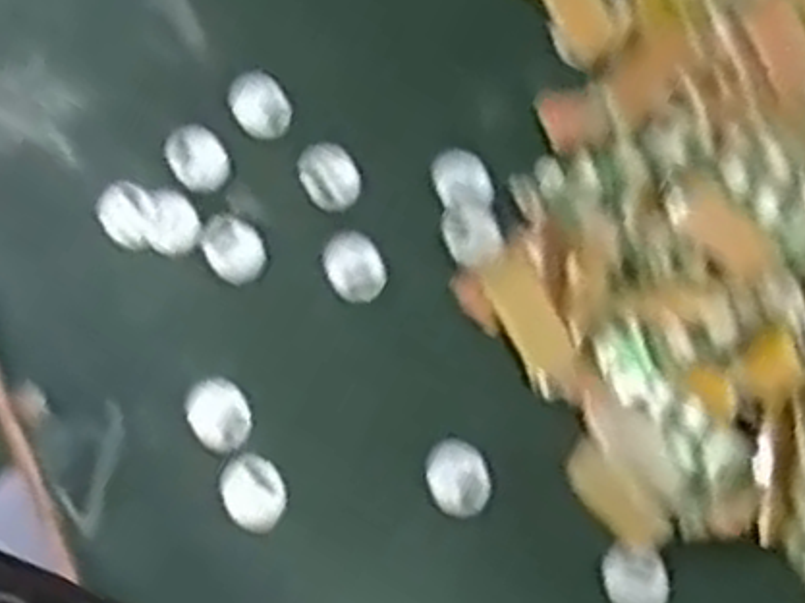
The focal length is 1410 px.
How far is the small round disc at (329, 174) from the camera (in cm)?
42.8
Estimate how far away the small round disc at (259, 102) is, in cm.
43.9
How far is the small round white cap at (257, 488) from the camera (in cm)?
38.9
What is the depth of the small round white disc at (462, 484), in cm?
39.3
